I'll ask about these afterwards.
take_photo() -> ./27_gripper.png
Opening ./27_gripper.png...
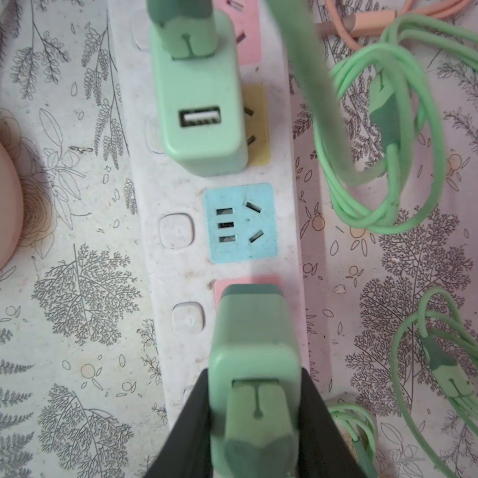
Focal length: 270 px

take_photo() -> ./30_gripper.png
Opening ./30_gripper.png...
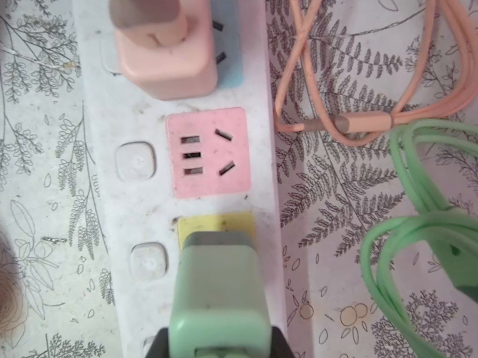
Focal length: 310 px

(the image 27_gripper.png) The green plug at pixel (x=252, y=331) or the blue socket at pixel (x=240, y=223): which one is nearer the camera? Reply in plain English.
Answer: The green plug.
